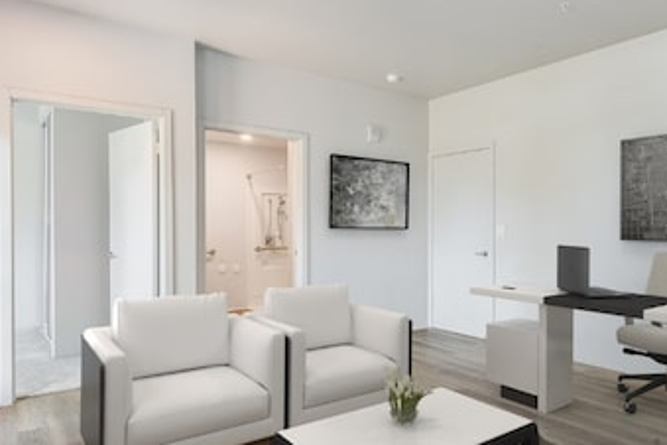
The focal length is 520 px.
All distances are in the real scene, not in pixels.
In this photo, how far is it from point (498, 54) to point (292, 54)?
1.75 meters

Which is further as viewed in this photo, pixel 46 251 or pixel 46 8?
pixel 46 251

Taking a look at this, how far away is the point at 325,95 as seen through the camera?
5170 mm

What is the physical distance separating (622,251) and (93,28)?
421 cm

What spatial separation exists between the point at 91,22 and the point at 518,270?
3.93m

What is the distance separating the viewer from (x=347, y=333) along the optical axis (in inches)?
138

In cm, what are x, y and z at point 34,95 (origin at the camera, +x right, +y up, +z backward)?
(-189, 83, -383)

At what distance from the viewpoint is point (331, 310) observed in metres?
3.44

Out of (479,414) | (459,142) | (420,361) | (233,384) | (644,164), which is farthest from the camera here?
(459,142)

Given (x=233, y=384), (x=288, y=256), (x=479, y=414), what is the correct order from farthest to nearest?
(x=288, y=256) > (x=233, y=384) > (x=479, y=414)

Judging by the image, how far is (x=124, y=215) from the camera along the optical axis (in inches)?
189

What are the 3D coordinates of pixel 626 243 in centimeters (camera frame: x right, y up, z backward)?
(231, -16, -374)

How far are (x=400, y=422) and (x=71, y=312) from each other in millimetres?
3942

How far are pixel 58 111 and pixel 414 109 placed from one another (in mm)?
3363

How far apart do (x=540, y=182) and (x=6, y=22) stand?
4.08 metres

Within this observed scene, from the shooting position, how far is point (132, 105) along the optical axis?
162 inches

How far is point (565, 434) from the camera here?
2.77 metres

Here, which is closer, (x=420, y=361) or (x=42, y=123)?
(x=420, y=361)

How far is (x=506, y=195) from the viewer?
15.9ft

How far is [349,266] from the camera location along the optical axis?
531cm

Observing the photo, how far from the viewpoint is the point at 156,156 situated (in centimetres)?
424

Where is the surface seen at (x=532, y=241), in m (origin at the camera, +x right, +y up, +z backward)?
(1.85, -0.17, -4.56)

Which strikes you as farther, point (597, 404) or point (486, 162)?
point (486, 162)
